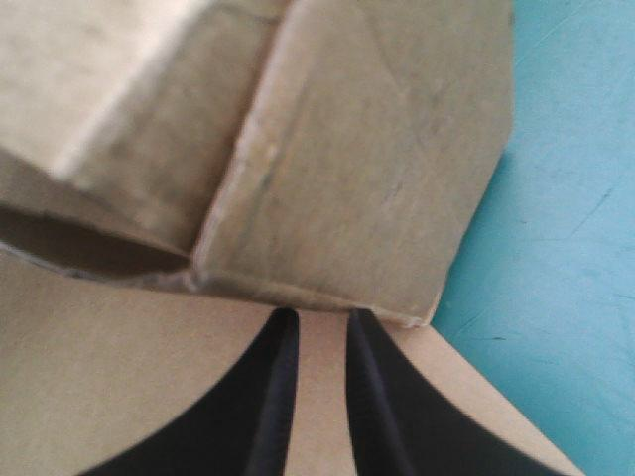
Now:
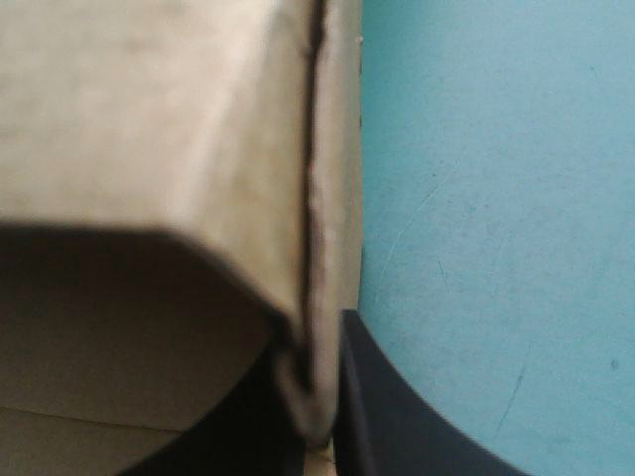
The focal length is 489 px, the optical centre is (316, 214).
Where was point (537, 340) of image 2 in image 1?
[632, 173]
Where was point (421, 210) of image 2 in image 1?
[548, 40]
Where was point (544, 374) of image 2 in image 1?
[629, 202]
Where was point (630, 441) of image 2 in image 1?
out of view
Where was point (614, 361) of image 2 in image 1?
out of view
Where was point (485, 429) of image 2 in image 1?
[557, 240]
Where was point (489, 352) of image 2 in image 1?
[580, 178]
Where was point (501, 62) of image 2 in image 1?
out of view
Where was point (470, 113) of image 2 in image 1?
out of view
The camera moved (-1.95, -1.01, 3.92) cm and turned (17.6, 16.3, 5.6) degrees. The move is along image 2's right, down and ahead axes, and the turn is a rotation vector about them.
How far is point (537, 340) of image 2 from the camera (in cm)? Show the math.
Match in image 1: (632, 173)
Lens distortion: small
Without the rotation = (632, 173) rotated by (-17.6, -16.3, -5.6) degrees = (466, 300)
Parallax in x = 466 - 537 = -71 px
Pixels from centre = 466 - 316 = 150 px
Depth = (focal length · move right - pixels from centre · move ahead) / parallax = (489 · (-1.95) - 150 · 3.92) / (-71) = (-953.55 - 588) / (-71) = -1541.55 / (-71) = 21.7 cm
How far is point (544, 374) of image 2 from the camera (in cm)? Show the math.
Match in image 1: (629, 202)
Lens distortion: small
Without the rotation = (629, 202) rotated by (-17.6, -16.3, -5.6) degrees = (469, 327)
Parallax in x = 469 - 544 = -75 px
Pixels from centre = 469 - 316 = 153 px
Depth = (focal length · move right - pixels from centre · move ahead) / parallax = (489 · (-1.95) - 153 · 3.92) / (-75) = (-953.55 - 599.76) / (-75) = -1553.31 / (-75) = 20.7 cm
